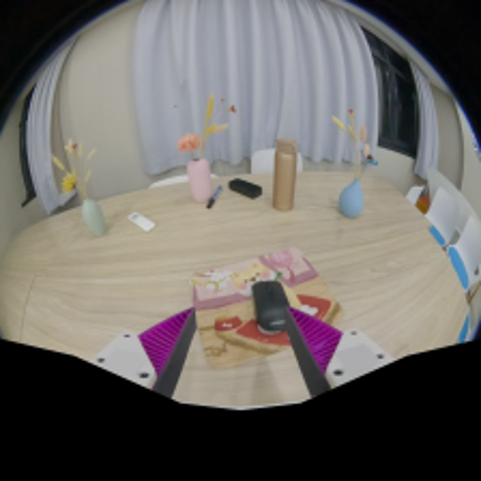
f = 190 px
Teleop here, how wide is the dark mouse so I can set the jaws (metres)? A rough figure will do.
0.05 m.
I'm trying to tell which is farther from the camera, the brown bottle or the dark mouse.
The brown bottle.
